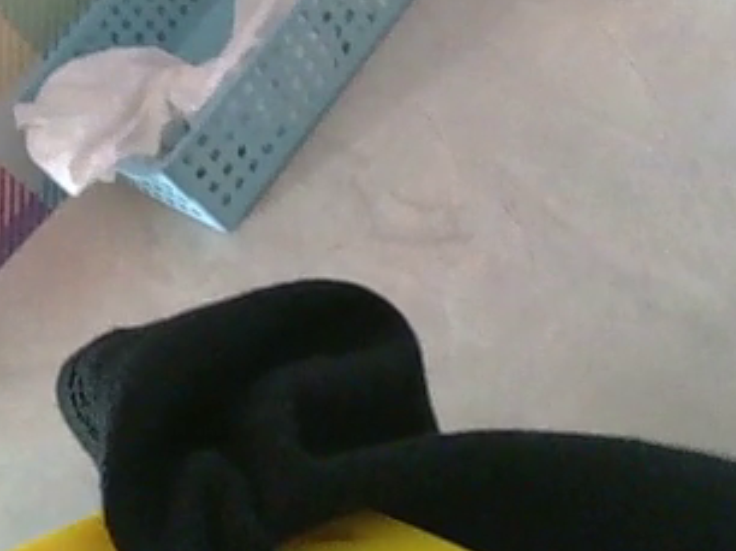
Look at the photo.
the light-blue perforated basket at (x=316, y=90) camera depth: 62.5 centimeters
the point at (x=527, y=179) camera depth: 54.1 centimeters
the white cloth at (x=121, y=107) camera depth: 58.5 centimeters
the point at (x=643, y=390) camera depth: 45.2 centimeters
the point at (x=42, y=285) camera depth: 68.4 centimeters
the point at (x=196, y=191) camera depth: 58.2 centimeters
